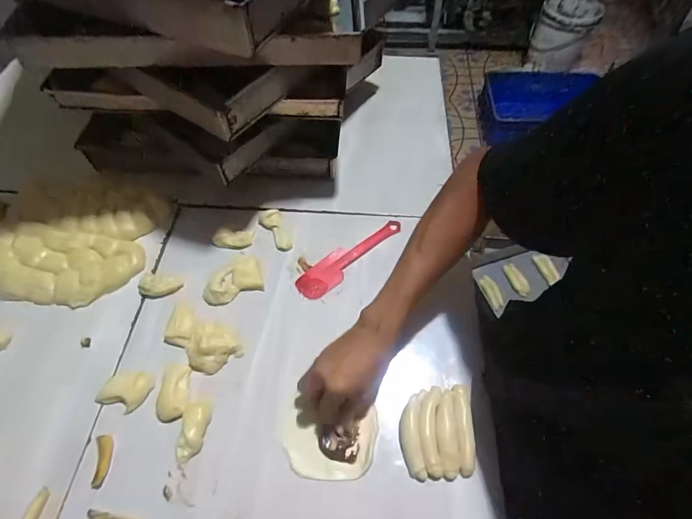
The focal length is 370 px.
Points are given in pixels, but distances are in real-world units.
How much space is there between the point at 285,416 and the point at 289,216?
323 millimetres

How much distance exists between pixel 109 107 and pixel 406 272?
53.7cm

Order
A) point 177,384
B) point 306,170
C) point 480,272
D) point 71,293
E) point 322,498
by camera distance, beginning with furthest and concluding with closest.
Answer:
point 480,272, point 306,170, point 71,293, point 177,384, point 322,498

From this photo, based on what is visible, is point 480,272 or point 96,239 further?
point 480,272

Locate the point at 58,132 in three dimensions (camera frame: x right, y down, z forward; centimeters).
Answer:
(-50.0, -22.1, 65.1)

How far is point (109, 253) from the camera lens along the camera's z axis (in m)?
0.585

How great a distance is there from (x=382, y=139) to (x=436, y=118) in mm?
90

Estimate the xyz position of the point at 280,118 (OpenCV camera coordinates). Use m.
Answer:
(-0.104, -0.224, 0.595)

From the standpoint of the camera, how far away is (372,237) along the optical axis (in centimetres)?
61.3

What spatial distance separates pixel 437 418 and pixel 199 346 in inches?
12.54

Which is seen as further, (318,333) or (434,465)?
(318,333)

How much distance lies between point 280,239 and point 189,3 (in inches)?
12.91

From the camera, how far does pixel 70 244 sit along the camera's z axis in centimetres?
58.6

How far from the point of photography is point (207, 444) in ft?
1.477

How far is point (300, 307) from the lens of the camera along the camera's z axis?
21.82 inches

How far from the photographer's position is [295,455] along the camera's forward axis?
44.7 centimetres

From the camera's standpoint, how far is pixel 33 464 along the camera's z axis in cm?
69.3

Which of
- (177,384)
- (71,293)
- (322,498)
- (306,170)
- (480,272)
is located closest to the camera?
(322,498)

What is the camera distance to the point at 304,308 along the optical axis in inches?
21.80

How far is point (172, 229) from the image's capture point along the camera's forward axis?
62.6 centimetres

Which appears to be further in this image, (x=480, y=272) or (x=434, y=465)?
(x=480, y=272)

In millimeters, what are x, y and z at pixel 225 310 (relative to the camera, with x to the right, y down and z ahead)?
(-175, 75, 545)

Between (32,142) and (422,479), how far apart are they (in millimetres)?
819
